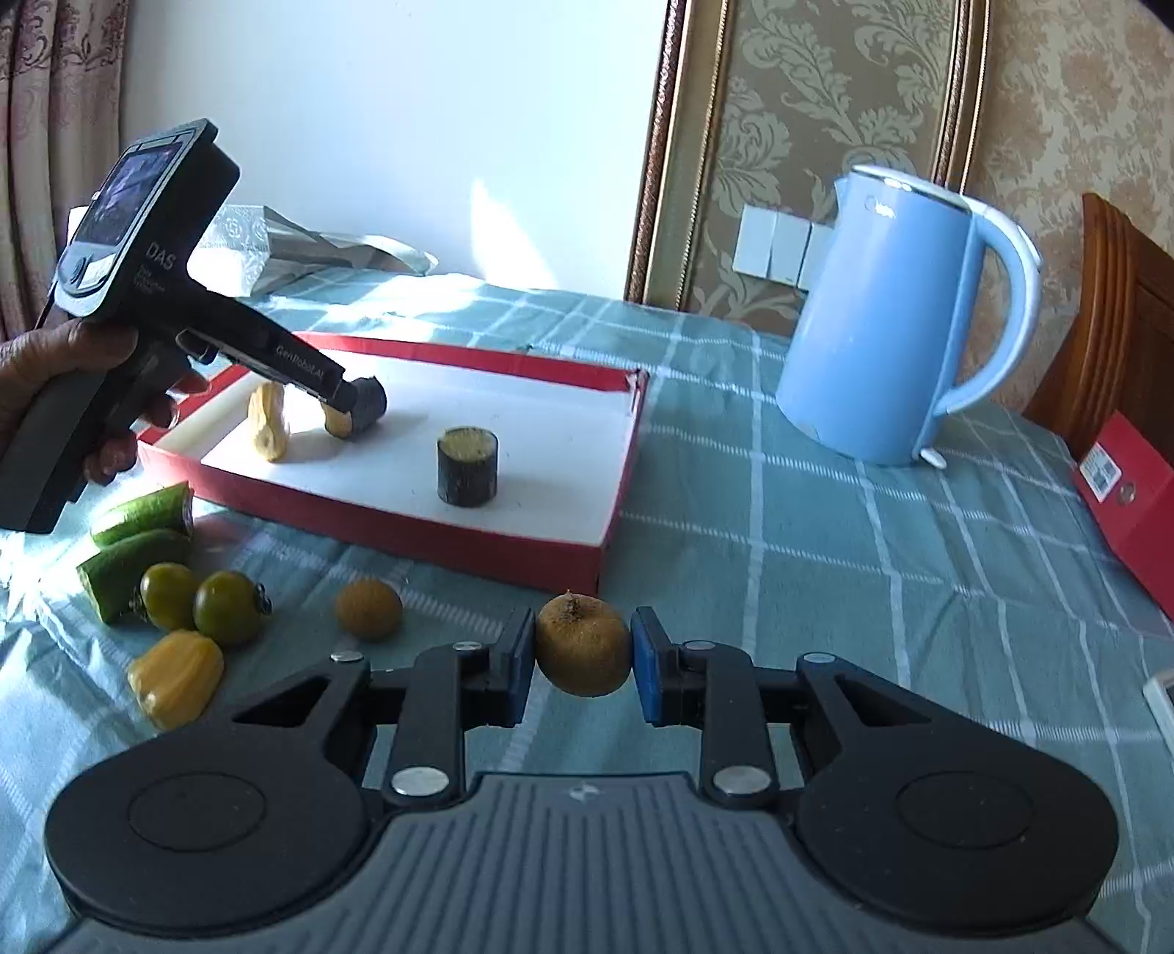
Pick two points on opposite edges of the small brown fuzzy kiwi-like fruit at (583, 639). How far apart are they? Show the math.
Physical span ~ 2.5 cm
Edge pixels: (583, 595), (583, 696)
Span in pixels = 696 - 595 = 101 px
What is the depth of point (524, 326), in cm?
54.4
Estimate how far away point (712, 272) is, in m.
0.656
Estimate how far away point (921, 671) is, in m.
0.241
